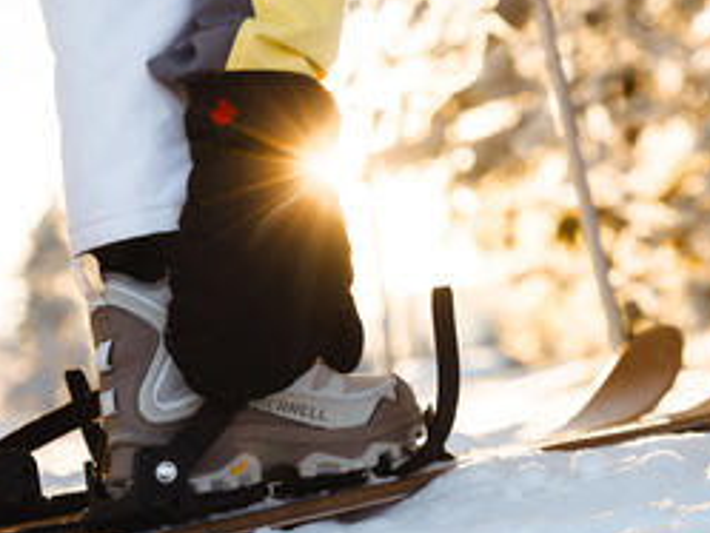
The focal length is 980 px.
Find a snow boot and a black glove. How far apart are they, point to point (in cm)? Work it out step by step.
Snow boot: at (258, 428), depth ≈ 80.8 cm
Black glove: at (260, 240), depth ≈ 75.4 cm
Offset in the image plane ≈ 15.3 cm
Depth offset = 80.8 - 75.4 = 5.4 cm
Distance = √(offset in the image plane² + depth offset²) = √(15.3² + 5.4²) = 16.2 cm
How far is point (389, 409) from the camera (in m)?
0.867
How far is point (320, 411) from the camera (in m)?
0.835
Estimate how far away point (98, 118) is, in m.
0.793
